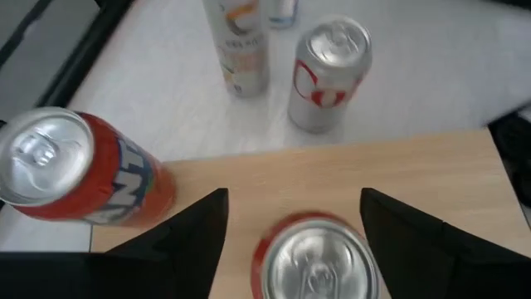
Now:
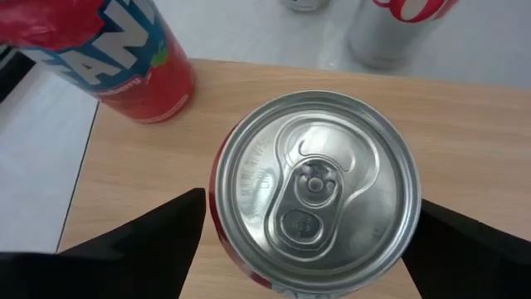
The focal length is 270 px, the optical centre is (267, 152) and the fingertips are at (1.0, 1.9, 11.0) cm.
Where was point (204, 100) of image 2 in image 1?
[185, 195]
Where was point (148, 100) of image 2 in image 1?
[145, 214]
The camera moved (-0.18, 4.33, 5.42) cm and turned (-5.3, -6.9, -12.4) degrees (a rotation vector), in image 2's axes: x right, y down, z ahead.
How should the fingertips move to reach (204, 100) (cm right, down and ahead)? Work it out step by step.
Match in image 1: (185, 195)
Lens distortion: small
Corrected for the turn = (185, 195) rotated by (5.3, 6.9, 12.4) degrees = (215, 155)
Disparity in y = 155 - 100 = 55 px
Pixels from centre = 155 - 152 = 3 px
Depth = (focal length * move down - pixels from centre * move ahead) / disparity = (270 * 4.33 - 3 * 5.42) / 55 = (1169.1 - 16.26) / 55 = 1152.84 / 55 = 21.0 cm
Right of the camera = (x - centre x) * depth / focal length = (204 - 267) * 21.0 / 270 = -4.9 cm
Down from the camera = (y - centre y) * depth / focal length = (100 - 152) * 21.0 / 270 = -4.0 cm
Offset = (right, down, depth) - fingertips = (-4.9, -4.0, 21.0) - (1.0, 1.9, 11.0) = (-5.9, -5.9, 10.0) cm
Between the fingers? no
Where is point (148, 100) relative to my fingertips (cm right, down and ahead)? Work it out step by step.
Match in image 1: (145, 214)
Lens distortion: small
Corrected for the turn = (145, 214) rotated by (5.3, 6.9, 12.4) degrees = (176, 164)
Disparity in y = 164 - 100 = 64 px
Pixels from centre = 164 - 152 = 12 px
Depth = (focal length * move down - pixels from centre * move ahead) / disparity = (270 * 4.33 - 12 * 5.42) / 64 = (1169.1 - 65.04) / 64 = 1104.06 / 64 = 17.3 cm
Right of the camera = (x - centre x) * depth / focal length = (148 - 267) * 17.3 / 270 = -7.6 cm
Down from the camera = (y - centre y) * depth / focal length = (100 - 152) * 17.3 / 270 = -3.3 cm
Offset = (right, down, depth) - fingertips = (-7.6, -3.3, 17.3) - (1.0, 1.9, 11.0) = (-8.6, -5.2, 6.3) cm
Between the fingers? no
